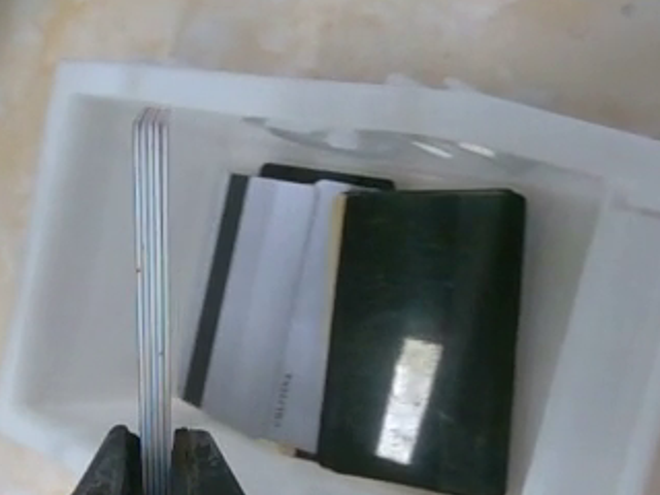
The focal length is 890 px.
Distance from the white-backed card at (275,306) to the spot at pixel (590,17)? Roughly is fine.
About 13 centimetres.

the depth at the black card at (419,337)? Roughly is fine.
Maybe 26 centimetres.

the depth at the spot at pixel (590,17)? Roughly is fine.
Approximately 27 centimetres.

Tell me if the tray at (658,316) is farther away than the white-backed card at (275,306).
no

